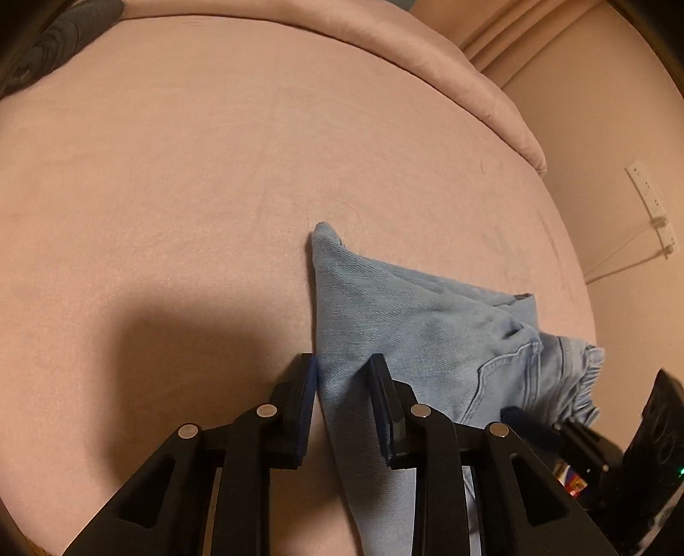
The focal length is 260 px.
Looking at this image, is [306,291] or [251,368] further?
[306,291]

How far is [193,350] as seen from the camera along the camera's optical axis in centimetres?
10.4

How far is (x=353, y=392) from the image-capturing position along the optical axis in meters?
0.119

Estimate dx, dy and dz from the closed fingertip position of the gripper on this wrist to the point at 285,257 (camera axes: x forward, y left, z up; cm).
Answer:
(1.1, 3.0, 5.2)

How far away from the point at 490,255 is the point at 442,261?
86 mm

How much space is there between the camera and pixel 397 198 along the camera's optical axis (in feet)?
0.661

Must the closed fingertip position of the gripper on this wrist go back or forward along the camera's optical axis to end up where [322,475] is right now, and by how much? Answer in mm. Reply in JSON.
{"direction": "back", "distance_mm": 22}

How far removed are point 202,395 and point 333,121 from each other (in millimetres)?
235

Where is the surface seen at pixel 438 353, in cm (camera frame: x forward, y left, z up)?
(14.2, -5.7, -3.8)

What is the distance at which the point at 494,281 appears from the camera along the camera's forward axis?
0.740 feet

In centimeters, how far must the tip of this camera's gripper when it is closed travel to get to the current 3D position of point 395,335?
3.1

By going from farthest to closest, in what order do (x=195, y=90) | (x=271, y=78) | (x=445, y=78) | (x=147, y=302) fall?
1. (x=445, y=78)
2. (x=271, y=78)
3. (x=195, y=90)
4. (x=147, y=302)

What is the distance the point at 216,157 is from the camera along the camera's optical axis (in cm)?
14.2

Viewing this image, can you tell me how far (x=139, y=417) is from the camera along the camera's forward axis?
3.16 inches

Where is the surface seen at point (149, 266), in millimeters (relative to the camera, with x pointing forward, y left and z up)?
(105, 95, 11)

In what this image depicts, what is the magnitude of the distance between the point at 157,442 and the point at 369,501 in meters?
0.107

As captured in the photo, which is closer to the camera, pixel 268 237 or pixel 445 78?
pixel 268 237

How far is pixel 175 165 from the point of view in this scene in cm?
12.6

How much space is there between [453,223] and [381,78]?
0.282 meters

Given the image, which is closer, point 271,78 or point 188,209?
point 188,209

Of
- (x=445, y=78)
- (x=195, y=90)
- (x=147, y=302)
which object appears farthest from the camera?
(x=445, y=78)

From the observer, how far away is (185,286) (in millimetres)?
111

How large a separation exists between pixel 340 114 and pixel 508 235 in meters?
0.248

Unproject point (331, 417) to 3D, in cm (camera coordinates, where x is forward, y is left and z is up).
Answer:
(11.7, 0.5, -6.3)

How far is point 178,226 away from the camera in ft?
0.387

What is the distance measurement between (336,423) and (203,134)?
0.198m

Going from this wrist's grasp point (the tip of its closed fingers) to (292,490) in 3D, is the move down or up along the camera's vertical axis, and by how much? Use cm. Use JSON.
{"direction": "down", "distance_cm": 6.5}
